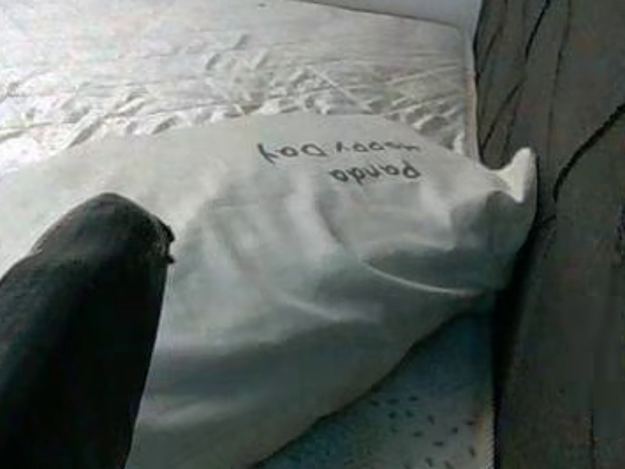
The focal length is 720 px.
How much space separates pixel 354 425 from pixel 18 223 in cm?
29.3

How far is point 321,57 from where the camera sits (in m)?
1.24

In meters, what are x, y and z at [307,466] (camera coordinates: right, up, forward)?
(-0.003, -0.172, 0.542)

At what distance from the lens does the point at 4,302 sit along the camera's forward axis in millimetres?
71

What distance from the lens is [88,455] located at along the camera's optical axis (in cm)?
7.6

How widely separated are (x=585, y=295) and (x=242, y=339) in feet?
0.68

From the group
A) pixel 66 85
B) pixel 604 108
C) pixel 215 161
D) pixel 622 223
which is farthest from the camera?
pixel 66 85

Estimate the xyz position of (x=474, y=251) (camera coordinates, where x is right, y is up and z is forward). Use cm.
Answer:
(13.1, -1.4, 57.7)

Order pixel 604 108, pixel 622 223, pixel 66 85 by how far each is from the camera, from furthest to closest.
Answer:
pixel 66 85, pixel 604 108, pixel 622 223

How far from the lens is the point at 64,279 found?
0.07 meters

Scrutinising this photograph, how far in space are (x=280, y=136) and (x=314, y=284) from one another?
16.9cm

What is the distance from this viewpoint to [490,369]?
2.089 ft

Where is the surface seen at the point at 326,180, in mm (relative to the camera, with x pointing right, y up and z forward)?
(12, 42, 558)

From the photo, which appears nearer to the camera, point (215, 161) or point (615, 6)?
point (615, 6)

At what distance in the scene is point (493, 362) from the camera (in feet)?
2.09

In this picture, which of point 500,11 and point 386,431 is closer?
point 386,431

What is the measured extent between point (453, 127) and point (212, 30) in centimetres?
49.2

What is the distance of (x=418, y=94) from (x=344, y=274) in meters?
0.71

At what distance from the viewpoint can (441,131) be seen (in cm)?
105.7

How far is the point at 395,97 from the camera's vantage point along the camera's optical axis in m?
1.13

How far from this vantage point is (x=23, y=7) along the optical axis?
4.170ft

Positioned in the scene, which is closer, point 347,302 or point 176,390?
point 176,390

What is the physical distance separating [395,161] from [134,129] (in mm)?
461
